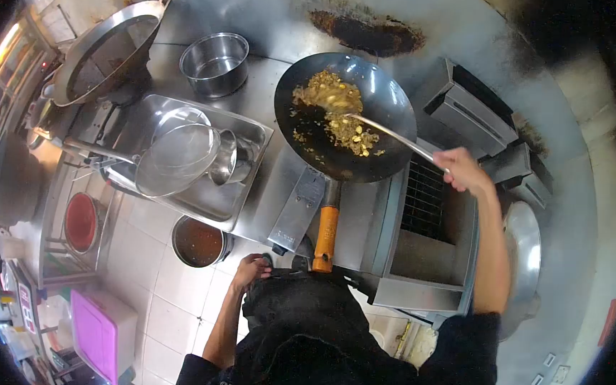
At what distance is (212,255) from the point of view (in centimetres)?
100.6

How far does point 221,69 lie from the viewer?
28.56 inches

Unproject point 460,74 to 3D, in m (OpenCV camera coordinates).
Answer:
(0.473, -0.357, 0.481)

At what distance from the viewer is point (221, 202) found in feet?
2.102

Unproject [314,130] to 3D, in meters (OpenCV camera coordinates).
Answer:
(0.019, -0.168, 0.584)

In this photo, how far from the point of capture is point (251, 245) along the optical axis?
4.890 feet

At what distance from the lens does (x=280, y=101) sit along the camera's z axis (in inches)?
20.05

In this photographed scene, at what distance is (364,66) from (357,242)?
56.7 cm

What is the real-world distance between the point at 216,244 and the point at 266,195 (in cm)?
51.5

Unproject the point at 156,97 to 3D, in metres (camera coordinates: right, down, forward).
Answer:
(-0.580, -0.359, 0.635)

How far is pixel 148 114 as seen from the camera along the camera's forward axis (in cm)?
61.1

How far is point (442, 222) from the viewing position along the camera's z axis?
883mm

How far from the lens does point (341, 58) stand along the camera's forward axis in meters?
0.567

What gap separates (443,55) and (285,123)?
1.801 ft

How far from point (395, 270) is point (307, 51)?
92.4cm

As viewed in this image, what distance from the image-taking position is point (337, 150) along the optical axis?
1.909 ft
